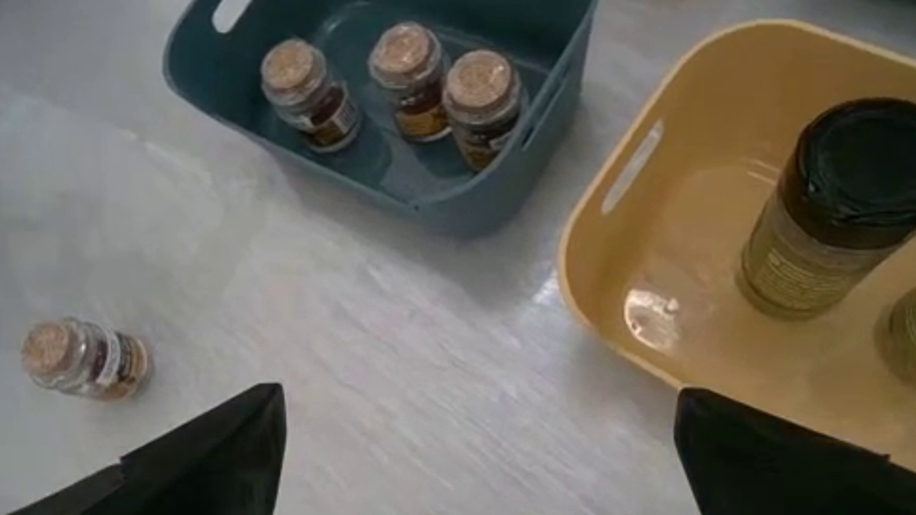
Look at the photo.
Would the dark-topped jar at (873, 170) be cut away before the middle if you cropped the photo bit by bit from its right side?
yes
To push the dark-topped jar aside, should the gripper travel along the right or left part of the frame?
right
